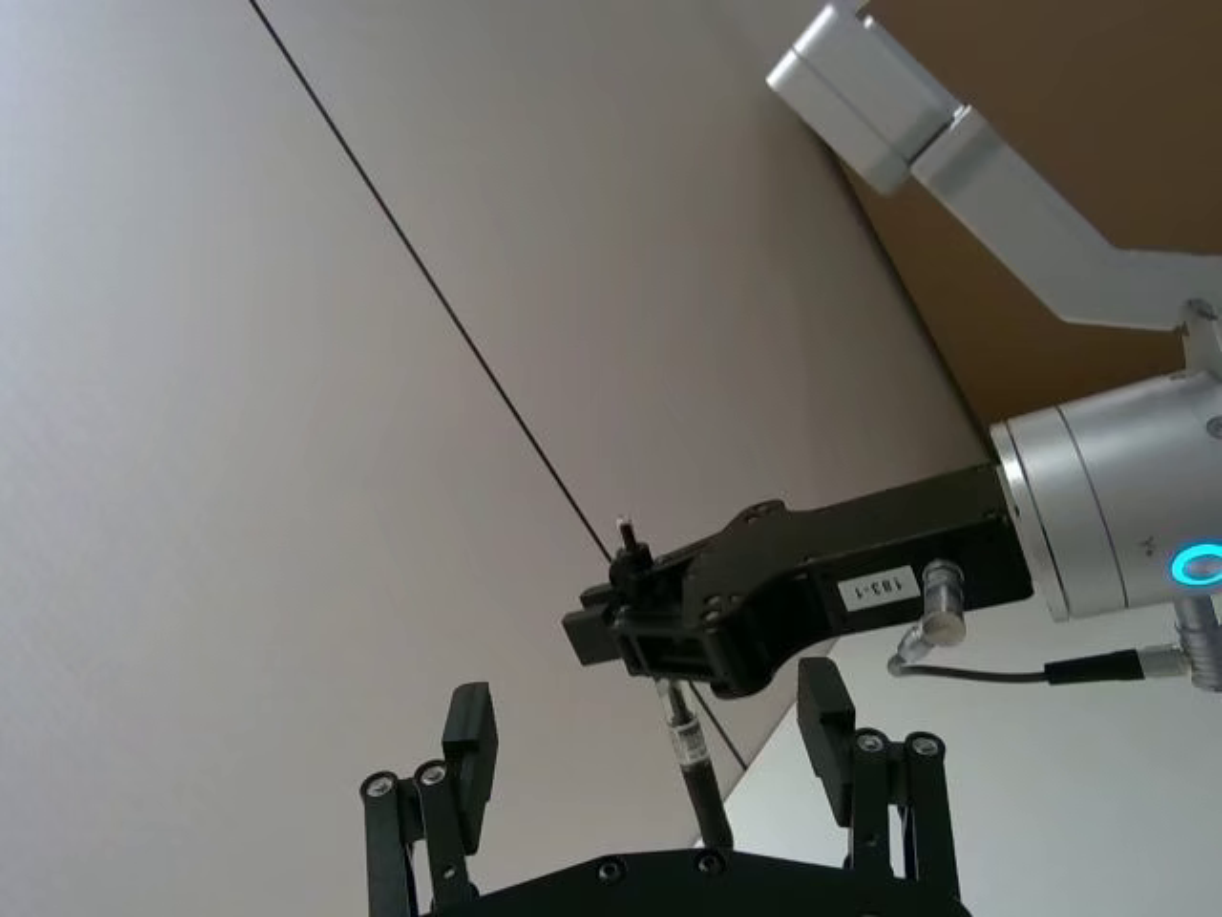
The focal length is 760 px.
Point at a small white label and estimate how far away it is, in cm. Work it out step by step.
Position in the image: (884, 587)
Edge pixels: (842, 596), (915, 580)
Size in pixels = √((915 − 842)² + (596 − 580)²) = 75 px
Real size ≈ 2.0 cm
Distance from the camera = focal length × real size ÷ size in pixels = 760 × 2.0 ÷ 75 = 20.3 cm
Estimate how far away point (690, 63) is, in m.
0.799
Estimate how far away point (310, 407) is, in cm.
48.7
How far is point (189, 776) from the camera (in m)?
0.399
